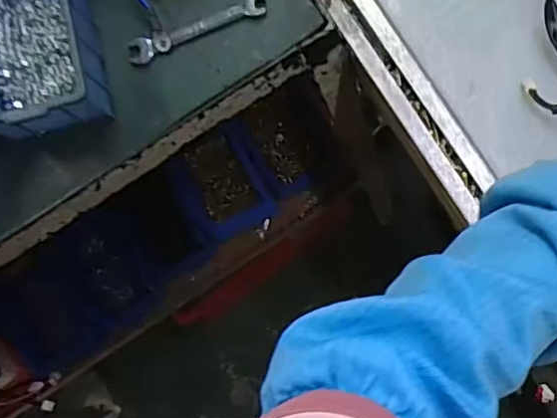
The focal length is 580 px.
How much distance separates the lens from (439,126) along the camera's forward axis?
0.505m

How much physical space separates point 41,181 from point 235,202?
399 mm

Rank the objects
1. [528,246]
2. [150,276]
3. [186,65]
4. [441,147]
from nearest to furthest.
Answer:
[528,246] → [441,147] → [186,65] → [150,276]

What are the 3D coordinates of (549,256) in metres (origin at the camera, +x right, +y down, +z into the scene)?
(0.144, 0.024, 0.291)

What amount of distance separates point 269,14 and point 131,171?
18.0 cm

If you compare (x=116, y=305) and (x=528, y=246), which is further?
(x=116, y=305)

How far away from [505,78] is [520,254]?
0.258 meters

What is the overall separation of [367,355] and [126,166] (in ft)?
1.171

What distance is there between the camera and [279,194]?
0.902 meters

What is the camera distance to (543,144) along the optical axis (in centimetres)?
47.3

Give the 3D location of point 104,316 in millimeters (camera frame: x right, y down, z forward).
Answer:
(-264, 174, 975)

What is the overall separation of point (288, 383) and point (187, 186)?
683mm

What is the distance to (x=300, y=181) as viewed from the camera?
35.67 inches

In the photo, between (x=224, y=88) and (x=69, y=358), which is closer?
(x=224, y=88)

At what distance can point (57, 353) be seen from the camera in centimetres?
97.7

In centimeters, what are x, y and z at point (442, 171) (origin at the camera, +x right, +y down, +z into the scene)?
(14.1, -3.2, 49.5)

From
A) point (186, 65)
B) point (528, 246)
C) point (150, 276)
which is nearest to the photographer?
point (528, 246)

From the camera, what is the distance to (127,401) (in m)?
1.350

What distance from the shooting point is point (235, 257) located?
950mm

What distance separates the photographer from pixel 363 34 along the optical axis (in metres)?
0.539

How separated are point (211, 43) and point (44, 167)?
0.588 feet

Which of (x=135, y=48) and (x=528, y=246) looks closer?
(x=528, y=246)

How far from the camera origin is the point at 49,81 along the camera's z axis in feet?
1.882
